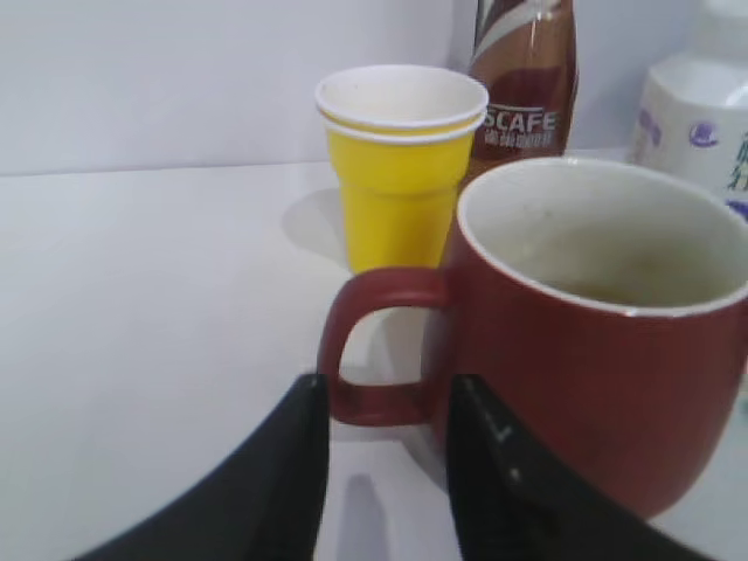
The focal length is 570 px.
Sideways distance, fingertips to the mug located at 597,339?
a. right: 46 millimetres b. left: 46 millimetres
a. right: 46 millimetres
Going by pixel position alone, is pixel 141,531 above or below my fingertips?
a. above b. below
b. below
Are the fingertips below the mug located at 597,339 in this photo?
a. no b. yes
b. yes
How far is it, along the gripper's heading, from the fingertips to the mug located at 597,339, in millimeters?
14 millimetres.
